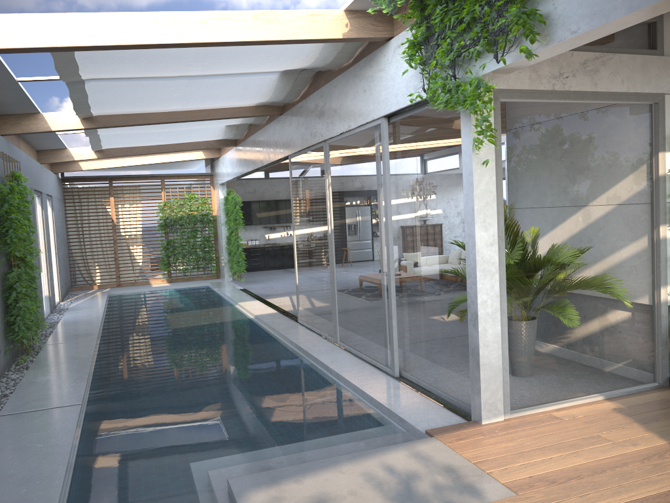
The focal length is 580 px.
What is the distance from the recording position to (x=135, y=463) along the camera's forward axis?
446 cm

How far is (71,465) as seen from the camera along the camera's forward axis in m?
4.49

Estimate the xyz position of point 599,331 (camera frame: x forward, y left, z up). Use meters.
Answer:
(5.08, -2.31, -0.70)

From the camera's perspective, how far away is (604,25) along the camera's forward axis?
3.22 metres

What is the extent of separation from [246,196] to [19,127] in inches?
435

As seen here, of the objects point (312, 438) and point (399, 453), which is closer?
point (399, 453)

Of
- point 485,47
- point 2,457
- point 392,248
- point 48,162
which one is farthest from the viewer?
point 48,162

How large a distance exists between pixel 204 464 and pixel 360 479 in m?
1.29

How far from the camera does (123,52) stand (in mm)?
5546

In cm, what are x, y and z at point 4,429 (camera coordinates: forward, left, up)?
(515, 294, -158)

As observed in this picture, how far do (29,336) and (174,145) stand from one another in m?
6.63

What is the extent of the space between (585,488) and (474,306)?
1.55m

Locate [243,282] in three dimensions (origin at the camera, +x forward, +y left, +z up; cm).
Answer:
(1589, 252, -85)

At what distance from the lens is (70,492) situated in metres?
4.02

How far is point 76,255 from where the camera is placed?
630 inches

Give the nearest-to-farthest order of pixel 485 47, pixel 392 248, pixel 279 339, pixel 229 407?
pixel 485 47 < pixel 229 407 < pixel 392 248 < pixel 279 339

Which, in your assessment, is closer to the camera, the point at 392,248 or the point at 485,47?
the point at 485,47

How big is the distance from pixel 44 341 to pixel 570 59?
8272mm

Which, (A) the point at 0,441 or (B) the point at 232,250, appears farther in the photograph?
(B) the point at 232,250

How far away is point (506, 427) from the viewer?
456 cm

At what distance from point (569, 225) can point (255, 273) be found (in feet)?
46.3

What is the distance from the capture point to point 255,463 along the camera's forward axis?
4.35 metres

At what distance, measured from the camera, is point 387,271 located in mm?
6167
